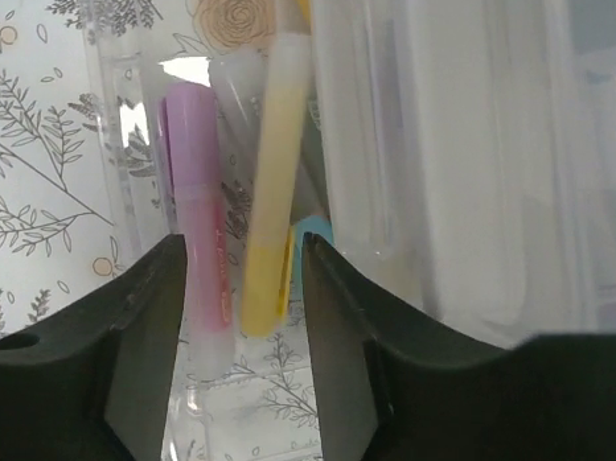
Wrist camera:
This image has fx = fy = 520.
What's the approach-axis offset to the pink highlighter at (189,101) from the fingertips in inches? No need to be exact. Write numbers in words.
Three inches.

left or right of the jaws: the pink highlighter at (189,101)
Left.

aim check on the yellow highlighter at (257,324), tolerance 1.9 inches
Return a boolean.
False

